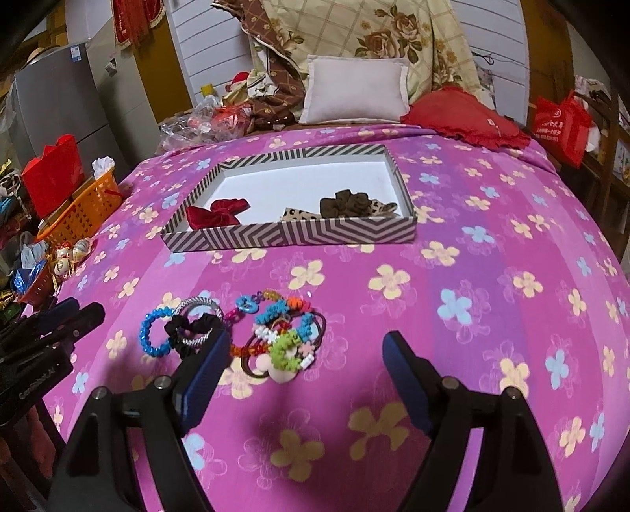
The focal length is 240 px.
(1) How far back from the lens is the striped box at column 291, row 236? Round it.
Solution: Approximately 27cm.
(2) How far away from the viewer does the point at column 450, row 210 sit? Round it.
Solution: Approximately 28cm.
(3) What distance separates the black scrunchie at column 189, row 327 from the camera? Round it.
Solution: Approximately 21cm.
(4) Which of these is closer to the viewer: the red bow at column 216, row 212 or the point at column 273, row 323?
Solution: The point at column 273, row 323.
